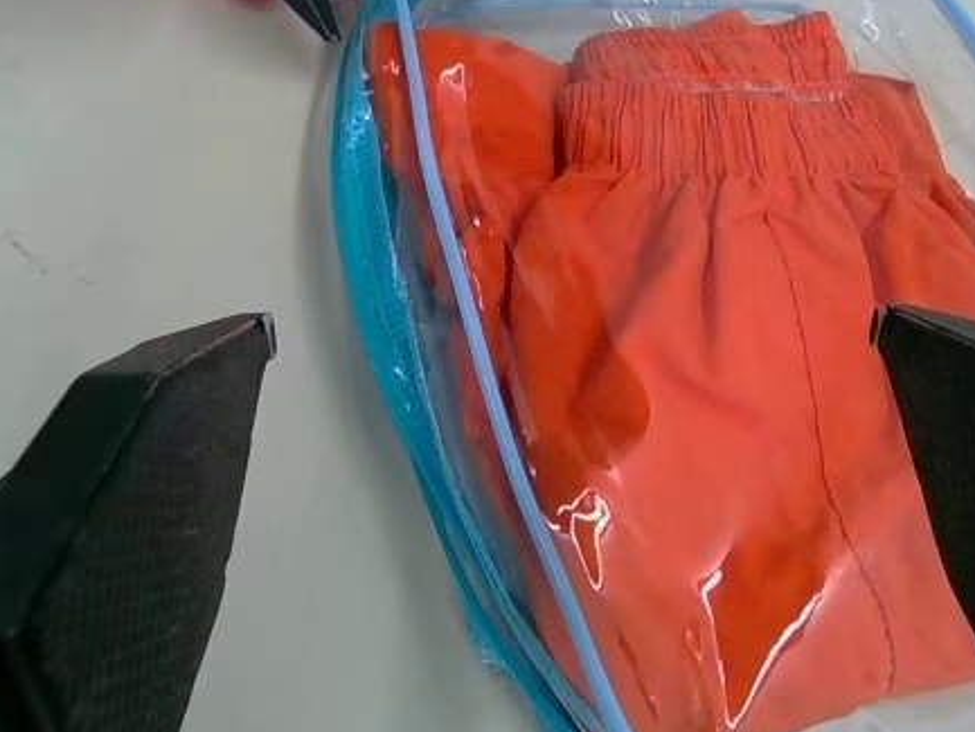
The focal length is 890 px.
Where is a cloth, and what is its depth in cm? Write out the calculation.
Location: (692, 208)
Edge pixels: (684, 31), (895, 696)
Apparent size = sqrt((895 - 684)^2 + (696 - 31)^2) = 698 px
Real size: about 18.6 cm
Depth = focal length * real size / apparent size = 890 * 18.6 / 698 = 23.7 cm
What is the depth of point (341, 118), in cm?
22.6
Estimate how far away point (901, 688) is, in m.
0.185
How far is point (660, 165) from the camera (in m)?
0.234
